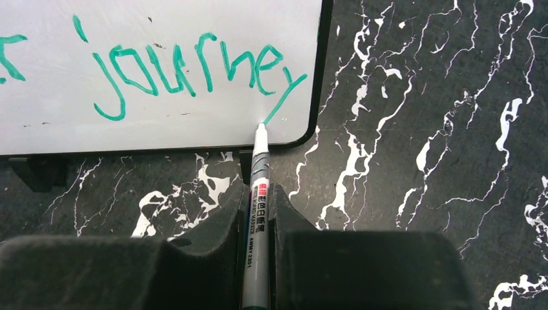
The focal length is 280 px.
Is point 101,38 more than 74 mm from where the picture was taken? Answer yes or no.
Yes
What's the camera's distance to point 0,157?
Approximately 200 mm.
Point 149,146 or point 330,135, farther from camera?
I think point 330,135.
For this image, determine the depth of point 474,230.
Looks like 227 mm.
